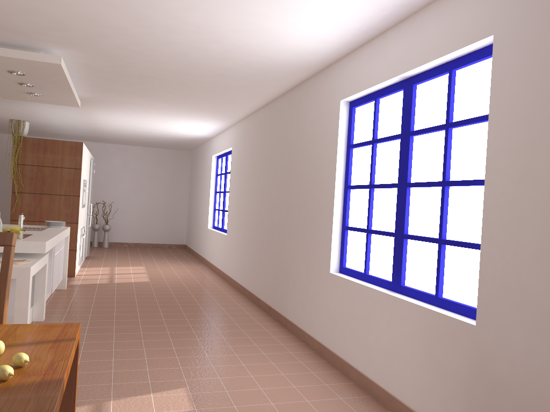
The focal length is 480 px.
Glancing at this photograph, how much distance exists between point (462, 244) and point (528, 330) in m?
0.64

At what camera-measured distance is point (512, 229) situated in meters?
2.15

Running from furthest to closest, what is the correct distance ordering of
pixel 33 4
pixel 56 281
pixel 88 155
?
pixel 88 155 > pixel 56 281 > pixel 33 4

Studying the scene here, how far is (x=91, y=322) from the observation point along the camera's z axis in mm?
4597

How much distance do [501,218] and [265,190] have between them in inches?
150

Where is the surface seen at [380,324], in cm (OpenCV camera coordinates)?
(70, 79, 317)

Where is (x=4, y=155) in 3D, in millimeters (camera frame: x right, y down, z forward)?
(-6184, -1161, 10891)

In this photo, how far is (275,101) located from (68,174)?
3404 millimetres

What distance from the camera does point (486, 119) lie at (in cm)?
247

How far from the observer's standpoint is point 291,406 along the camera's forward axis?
2945mm

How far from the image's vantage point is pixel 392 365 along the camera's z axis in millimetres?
2999

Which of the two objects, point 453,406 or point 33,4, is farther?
point 33,4

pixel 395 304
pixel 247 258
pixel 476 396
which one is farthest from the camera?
pixel 247 258

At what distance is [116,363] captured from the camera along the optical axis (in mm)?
3511

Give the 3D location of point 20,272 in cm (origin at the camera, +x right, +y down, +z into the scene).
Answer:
(-196, 51, 367)

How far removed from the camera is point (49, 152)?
6.89 meters

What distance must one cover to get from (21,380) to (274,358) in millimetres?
2796

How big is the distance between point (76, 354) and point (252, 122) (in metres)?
5.12

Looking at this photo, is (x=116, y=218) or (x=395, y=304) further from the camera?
(x=116, y=218)

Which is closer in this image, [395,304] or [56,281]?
[395,304]

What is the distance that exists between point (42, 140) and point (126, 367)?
15.2 ft

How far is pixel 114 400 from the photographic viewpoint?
2882 millimetres

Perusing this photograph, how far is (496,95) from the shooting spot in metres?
2.29
